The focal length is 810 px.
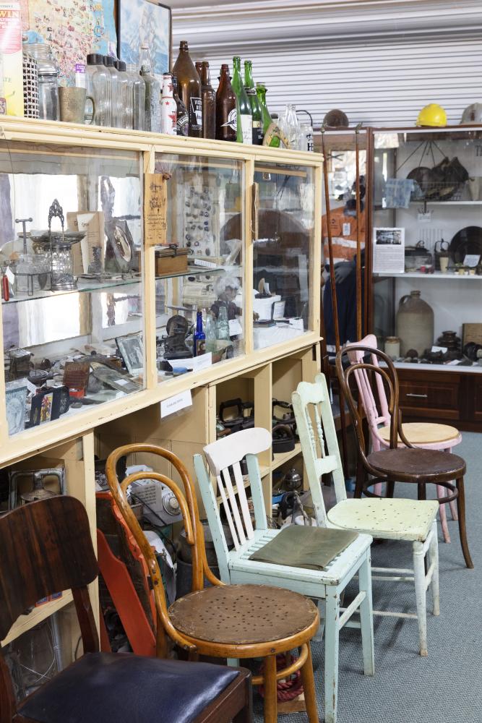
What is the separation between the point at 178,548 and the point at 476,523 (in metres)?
1.93

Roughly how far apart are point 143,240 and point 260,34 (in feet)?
16.4

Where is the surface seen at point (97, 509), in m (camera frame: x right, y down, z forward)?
(-0.48, 0.49, 2.71)

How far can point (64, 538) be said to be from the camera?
199cm

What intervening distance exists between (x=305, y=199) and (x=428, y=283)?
8.43 ft

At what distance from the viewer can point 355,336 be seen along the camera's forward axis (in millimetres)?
6039

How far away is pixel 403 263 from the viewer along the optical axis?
6035 mm

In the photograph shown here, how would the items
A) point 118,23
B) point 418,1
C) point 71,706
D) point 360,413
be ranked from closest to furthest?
point 71,706, point 118,23, point 360,413, point 418,1

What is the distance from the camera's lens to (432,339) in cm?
620

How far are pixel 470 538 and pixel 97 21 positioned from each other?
2.88 metres

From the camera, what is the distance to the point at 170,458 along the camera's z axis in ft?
7.72

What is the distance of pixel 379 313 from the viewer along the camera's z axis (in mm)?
6180

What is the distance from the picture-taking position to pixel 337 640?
2461 mm

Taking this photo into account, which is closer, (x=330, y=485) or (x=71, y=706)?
(x=71, y=706)

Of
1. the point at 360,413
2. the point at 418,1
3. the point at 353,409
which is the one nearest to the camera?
the point at 353,409

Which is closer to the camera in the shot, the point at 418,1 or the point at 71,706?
the point at 71,706

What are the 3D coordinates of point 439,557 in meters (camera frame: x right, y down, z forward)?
(0.92, 0.91, 3.77)

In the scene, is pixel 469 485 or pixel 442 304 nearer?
pixel 469 485

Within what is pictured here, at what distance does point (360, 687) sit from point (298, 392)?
3.38 ft

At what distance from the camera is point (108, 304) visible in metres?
2.62

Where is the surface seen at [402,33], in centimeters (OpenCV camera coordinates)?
(133, -271, 671)

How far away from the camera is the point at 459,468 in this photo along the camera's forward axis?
132 inches

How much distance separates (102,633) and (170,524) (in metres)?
0.55
